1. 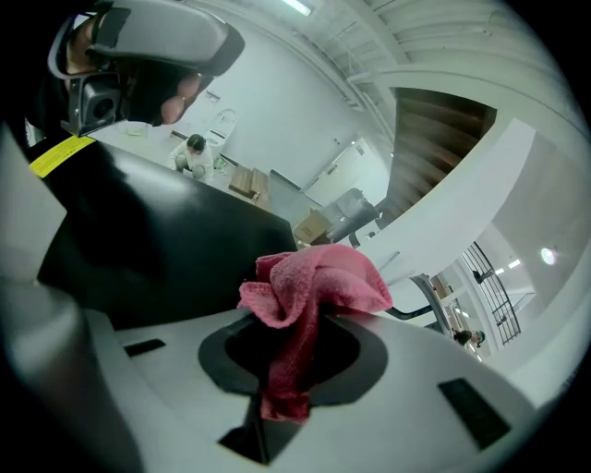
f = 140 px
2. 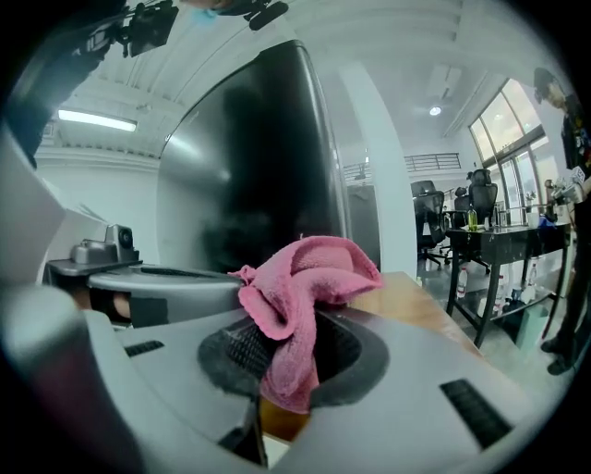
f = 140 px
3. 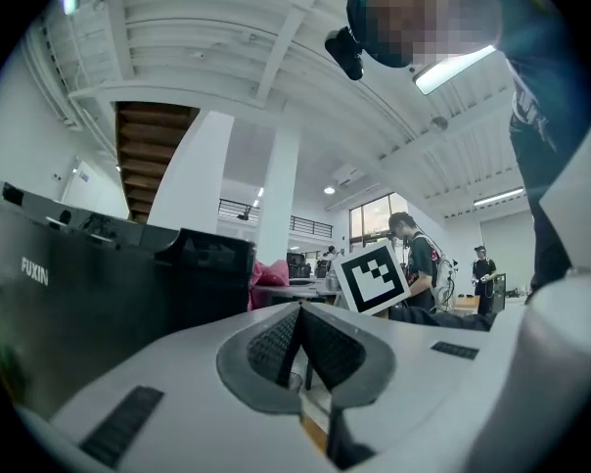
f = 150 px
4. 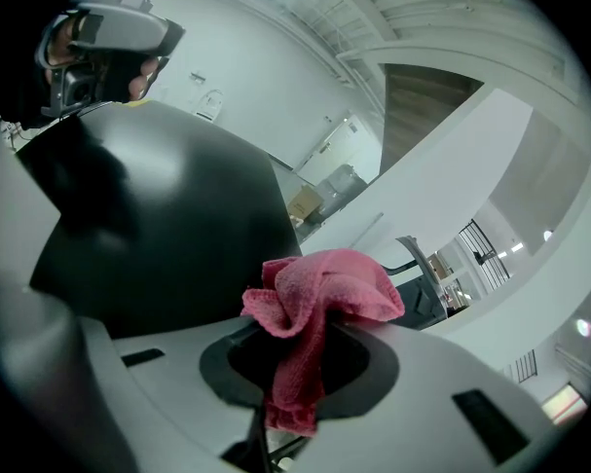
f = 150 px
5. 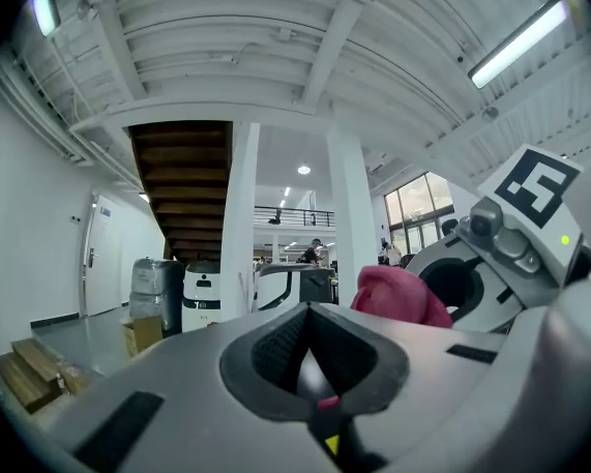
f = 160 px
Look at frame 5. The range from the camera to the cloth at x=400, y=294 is 0.3 feet.
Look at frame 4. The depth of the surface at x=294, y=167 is 11.4 feet.
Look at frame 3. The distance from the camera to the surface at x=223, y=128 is 6.3 feet.
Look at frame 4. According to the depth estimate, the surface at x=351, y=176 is 6.6 feet from the camera.
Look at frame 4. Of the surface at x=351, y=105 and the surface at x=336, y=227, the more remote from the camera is the surface at x=351, y=105.
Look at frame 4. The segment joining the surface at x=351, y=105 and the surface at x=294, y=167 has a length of 6.4 feet.
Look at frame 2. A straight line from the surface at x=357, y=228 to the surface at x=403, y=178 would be 2.1 feet long.
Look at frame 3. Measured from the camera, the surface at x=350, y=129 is 5.1 feet away.
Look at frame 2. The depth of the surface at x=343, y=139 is 16.4 feet.
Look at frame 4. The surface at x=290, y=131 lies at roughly 8.9 feet from the camera.
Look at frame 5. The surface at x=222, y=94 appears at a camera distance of 3.2 feet.
